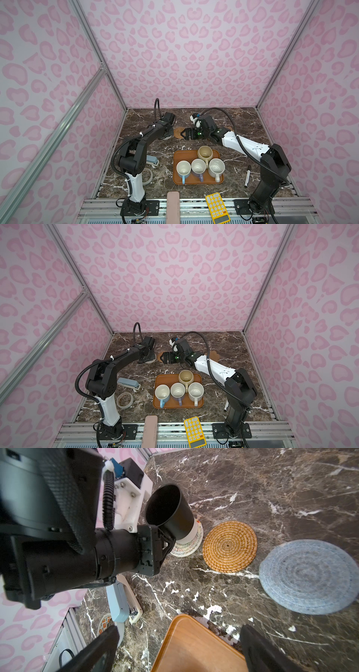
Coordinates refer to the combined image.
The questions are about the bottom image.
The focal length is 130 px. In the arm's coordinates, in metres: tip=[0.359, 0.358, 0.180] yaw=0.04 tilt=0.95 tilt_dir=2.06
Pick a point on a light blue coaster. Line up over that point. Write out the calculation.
Light blue coaster: at (308, 577)
Spot straight below the gripper: (226, 618)
Gap right in the picture ≈ 0.126 m
Gap up in the picture ≈ 0.055 m
Picture right, in the arm's axes = (cos(yaw), sin(yaw)) = (cos(0.04), sin(0.04)) = (0.999, 0.040)
Picture up, in the arm's axes = (-sin(yaw), cos(yaw)) = (-0.040, 0.999)
Move = gap right · picture right + gap up · picture up = 0.126 · (0.999, 0.040) + 0.055 · (-0.040, 0.999) = (0.124, 0.060) m
Target = tip + move = (0.359, 0.358) + (0.124, 0.060) = (0.483, 0.418) m
Length of the move = √(0.124² + 0.060²) = 0.138 m
Lined up to begin with (within 0.02 m)? 0.138 ≥ 0.02, so no
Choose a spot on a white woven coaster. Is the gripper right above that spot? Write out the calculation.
White woven coaster: at (186, 547)
Spot straight below the gripper: (226, 618)
Gap right in the picture ≈ -0.070 m
Gap up in the picture ≈ 0.149 m
Picture right, in the arm's axes = (cos(yaw), sin(yaw)) = (cos(0.04), sin(0.04)) = (0.999, 0.040)
Picture up, in the arm's axes = (-sin(yaw), cos(yaw)) = (-0.040, 0.999)
Move = gap right · picture right + gap up · picture up = -0.070 · (0.999, 0.040) + 0.149 · (-0.040, 0.999) = (-0.076, 0.146) m
Target = tip + move = (0.359, 0.358) + (-0.076, 0.146) = (0.283, 0.504) m
Length of the move = √((-0.076)² + 0.146²) = 0.165 m
Lined up (within 0.02 m)? 0.165 ≥ 0.02, so no
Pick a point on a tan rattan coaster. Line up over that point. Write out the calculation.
Tan rattan coaster: at (229, 547)
Spot straight below the gripper: (226, 618)
Gap right in the picture ≈ 0.025 m
Gap up in the picture ≈ 0.126 m
Picture right, in the arm's axes = (cos(yaw), sin(yaw)) = (cos(0.04), sin(0.04)) = (0.999, 0.040)
Picture up, in the arm's axes = (-sin(yaw), cos(yaw)) = (-0.040, 0.999)
Move = gap right · picture right + gap up · picture up = 0.025 · (0.999, 0.040) + 0.126 · (-0.040, 0.999) = (0.020, 0.127) m
Target = tip + move = (0.359, 0.358) + (0.020, 0.127) = (0.379, 0.485) m
Length of the move = √(0.020² + 0.127²) = 0.129 m
Lined up to begin with (within 0.02 m)? 0.129 ≥ 0.02, so no
